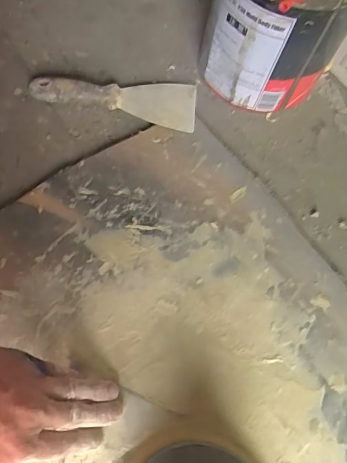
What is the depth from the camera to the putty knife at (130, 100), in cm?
50.6
